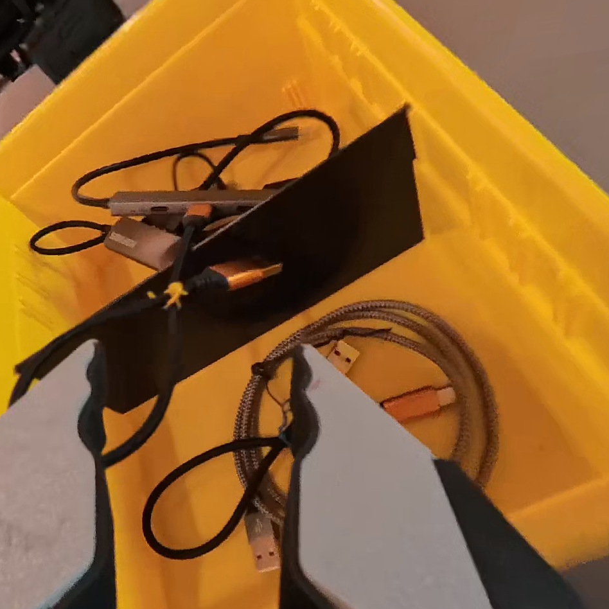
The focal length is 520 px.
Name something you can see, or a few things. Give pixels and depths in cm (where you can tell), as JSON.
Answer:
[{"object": "grey hub", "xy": [185, 200], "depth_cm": 26.3}, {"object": "black divider", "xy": [318, 218], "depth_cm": 23.1}, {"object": "orange-collared plug", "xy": [241, 275], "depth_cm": 21.1}, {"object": "thin black cable", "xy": [252, 141]}, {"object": "coiled braided cable", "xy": [445, 352]}]

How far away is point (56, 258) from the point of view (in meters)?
0.320

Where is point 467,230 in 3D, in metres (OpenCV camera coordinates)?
(0.056, -0.024, 0.211)

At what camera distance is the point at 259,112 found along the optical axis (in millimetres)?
335

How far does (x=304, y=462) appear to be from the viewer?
0.294 ft

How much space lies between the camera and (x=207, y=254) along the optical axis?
22.0 cm

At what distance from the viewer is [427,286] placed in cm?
25.6

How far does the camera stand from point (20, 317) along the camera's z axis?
0.821 feet

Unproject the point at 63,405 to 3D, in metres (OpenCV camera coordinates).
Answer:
(-0.049, 0.020, 0.095)

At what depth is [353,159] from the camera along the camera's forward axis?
0.216 m

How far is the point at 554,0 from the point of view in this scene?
322 millimetres
